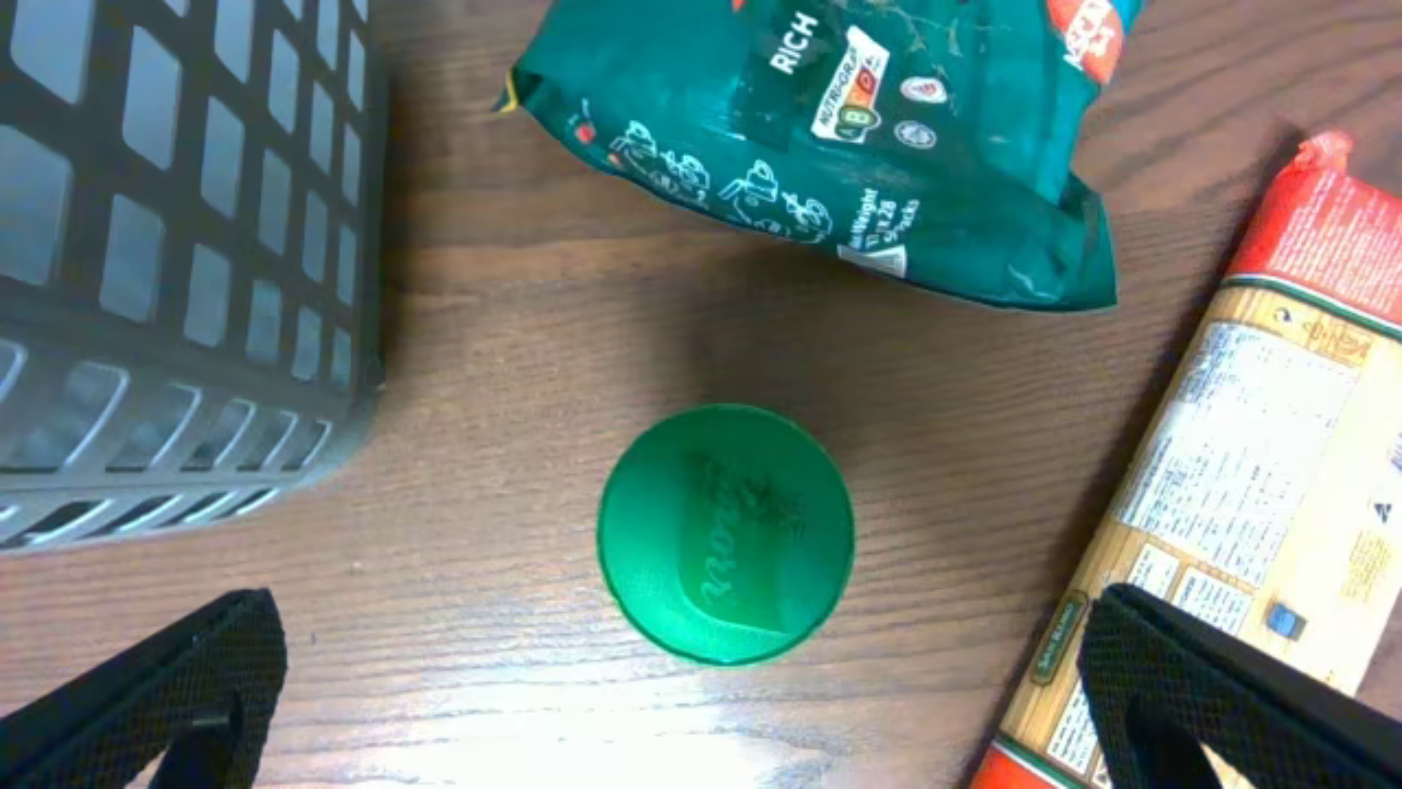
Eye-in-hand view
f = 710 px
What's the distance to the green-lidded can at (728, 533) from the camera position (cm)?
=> 17.7cm
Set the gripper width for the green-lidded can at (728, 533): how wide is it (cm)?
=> 6.4cm
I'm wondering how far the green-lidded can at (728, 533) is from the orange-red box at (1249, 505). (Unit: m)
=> 0.178m
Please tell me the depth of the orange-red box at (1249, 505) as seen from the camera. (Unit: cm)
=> 22.7cm
